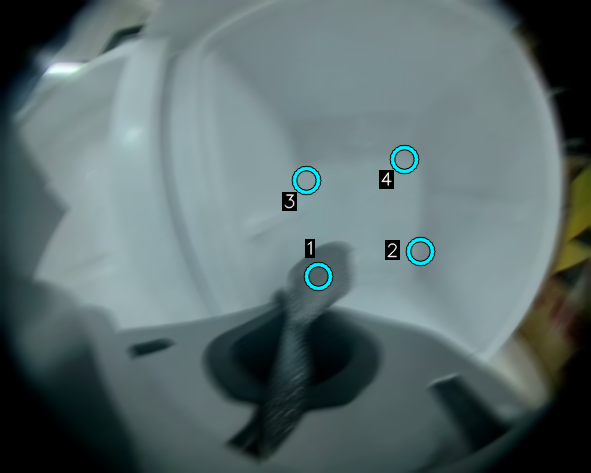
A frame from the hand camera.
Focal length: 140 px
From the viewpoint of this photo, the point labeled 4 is 15.9 cm away.
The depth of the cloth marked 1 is 7.8 cm.
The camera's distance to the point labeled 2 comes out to 18.7 cm.
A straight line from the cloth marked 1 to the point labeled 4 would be 21.2 cm long.
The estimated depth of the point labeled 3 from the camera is 20.5 cm.
